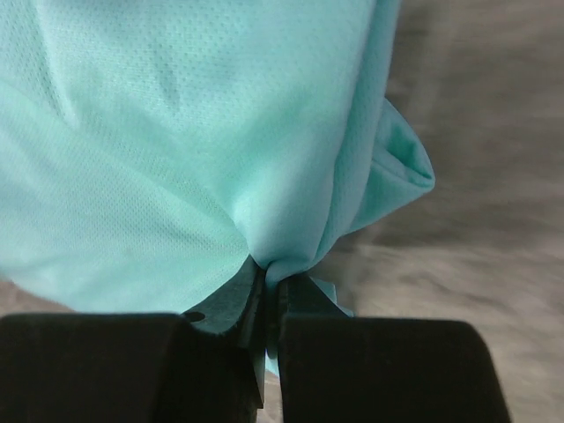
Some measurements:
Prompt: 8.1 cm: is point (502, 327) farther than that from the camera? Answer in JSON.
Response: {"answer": true}

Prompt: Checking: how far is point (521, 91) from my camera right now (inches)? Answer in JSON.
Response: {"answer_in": 3.6}

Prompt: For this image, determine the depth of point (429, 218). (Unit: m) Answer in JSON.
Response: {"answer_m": 0.126}

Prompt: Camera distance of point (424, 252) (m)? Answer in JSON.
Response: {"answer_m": 0.137}

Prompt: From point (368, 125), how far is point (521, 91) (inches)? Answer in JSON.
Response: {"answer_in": 1.6}

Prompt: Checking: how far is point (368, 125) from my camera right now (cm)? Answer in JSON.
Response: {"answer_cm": 10.3}

